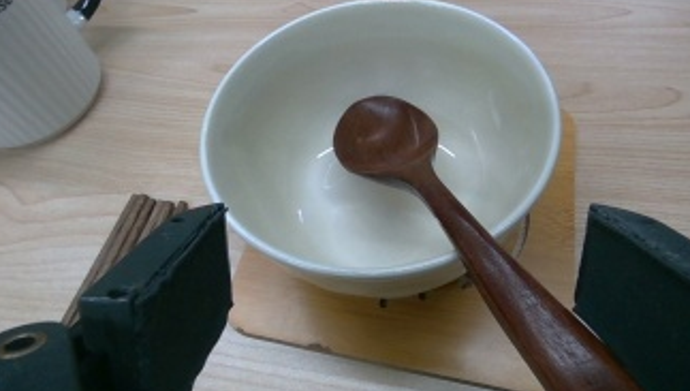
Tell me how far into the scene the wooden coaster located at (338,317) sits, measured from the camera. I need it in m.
0.189m
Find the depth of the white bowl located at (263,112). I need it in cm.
19.1cm
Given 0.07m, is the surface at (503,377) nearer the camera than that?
No
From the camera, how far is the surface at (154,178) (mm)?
248mm
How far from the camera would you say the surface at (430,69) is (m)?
0.198m
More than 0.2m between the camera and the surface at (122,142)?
Yes
